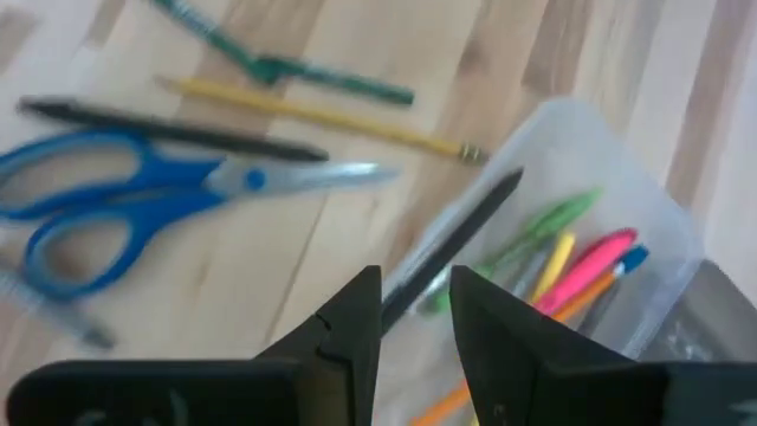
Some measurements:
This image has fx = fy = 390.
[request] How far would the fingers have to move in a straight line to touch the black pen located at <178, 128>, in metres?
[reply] Approx. 0.154 metres.
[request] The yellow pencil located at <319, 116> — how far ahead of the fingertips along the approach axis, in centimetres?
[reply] Approx. 12.6 centimetres.
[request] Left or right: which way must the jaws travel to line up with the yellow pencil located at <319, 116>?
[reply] Left.
